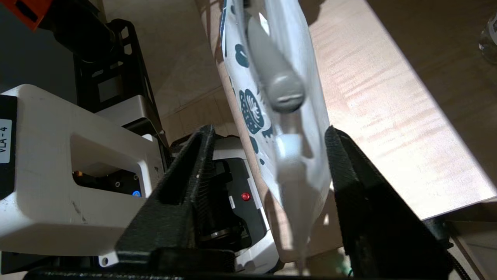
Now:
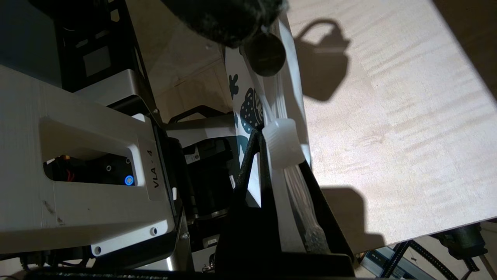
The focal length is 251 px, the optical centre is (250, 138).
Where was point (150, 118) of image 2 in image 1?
[157, 139]
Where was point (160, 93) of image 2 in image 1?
[162, 119]
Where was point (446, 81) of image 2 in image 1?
[407, 101]
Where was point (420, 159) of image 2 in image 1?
[389, 164]
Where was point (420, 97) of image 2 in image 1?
[386, 114]
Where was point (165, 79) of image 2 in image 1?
[168, 105]
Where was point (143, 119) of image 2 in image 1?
[151, 139]
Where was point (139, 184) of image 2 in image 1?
[146, 196]
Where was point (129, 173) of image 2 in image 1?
[136, 188]
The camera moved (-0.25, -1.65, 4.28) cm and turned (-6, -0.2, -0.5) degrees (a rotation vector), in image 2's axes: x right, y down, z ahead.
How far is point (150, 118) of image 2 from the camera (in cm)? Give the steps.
Same point in image 1: (157, 139)
Lens distortion: small
Corrected for the turn = (157, 139) rotated by (6, 0.2, 0.5) degrees = (158, 112)
Shift in x = 158 - 150 = 8 px, too small to triangulate
Depth by eye ≈ 43.9 cm
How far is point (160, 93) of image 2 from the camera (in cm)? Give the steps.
Same point in image 1: (162, 119)
Lens distortion: small
Corrected for the turn = (162, 119) rotated by (6, 0.2, 0.5) degrees = (162, 92)
Shift in x = 162 - 160 = 2 px, too small to triangulate
Depth by eye ≈ 128.1 cm
